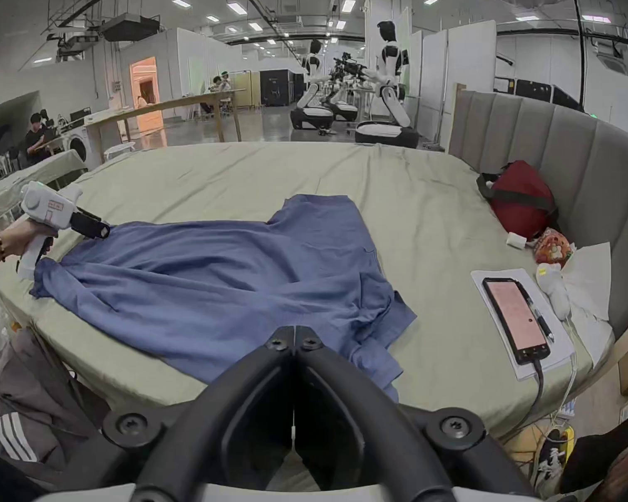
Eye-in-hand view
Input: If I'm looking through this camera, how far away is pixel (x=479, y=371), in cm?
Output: 22.5 cm
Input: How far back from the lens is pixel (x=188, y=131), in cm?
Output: 438.5 cm
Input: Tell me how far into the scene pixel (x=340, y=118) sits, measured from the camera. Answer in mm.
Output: 4220 mm
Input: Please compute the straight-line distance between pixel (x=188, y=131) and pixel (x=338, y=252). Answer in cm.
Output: 562.7 cm
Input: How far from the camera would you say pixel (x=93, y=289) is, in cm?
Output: 25.2 cm
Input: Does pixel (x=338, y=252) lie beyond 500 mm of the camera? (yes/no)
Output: no
